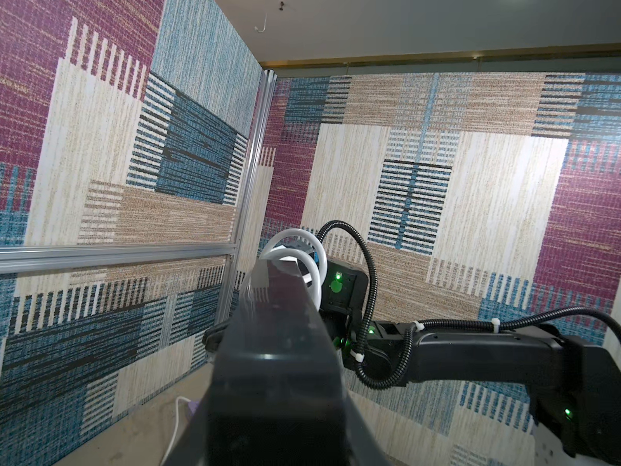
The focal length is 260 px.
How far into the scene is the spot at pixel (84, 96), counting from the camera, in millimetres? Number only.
361
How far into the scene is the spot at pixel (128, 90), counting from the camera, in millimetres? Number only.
427
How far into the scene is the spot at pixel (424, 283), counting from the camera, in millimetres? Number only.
727
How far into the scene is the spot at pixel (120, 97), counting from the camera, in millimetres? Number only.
416
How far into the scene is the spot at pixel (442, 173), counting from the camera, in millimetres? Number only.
718
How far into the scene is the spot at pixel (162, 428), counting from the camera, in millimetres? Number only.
571
